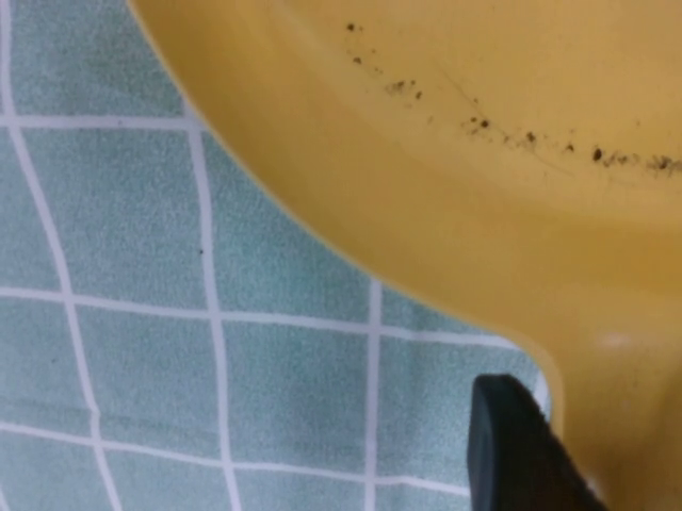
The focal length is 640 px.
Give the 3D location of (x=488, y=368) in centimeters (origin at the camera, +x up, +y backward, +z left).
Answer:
(-2.8, -17.3, -4.1)

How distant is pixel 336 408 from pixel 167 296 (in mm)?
58

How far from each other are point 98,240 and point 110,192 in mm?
16

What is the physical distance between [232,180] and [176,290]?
39 mm

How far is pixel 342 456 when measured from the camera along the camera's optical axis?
0.646ft

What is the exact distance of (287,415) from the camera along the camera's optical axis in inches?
7.64

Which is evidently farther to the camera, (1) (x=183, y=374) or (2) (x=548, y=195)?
(1) (x=183, y=374)

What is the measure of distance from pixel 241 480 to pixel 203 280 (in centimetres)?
7.4

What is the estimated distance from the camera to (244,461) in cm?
20.6

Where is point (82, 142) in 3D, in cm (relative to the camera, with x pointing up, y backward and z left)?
(3.1, -16.4, 6.4)

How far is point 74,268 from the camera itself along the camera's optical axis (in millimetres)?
183

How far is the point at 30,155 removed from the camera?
0.553ft

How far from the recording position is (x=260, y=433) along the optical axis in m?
0.199

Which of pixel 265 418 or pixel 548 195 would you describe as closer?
pixel 548 195

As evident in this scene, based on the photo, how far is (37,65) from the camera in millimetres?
157

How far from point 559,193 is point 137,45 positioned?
10.1cm

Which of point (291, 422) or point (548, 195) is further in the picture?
point (291, 422)

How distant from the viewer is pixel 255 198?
0.162 m

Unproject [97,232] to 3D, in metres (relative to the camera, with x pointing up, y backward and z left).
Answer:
(0.009, -0.176, 0.065)

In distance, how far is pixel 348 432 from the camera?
19.2 cm
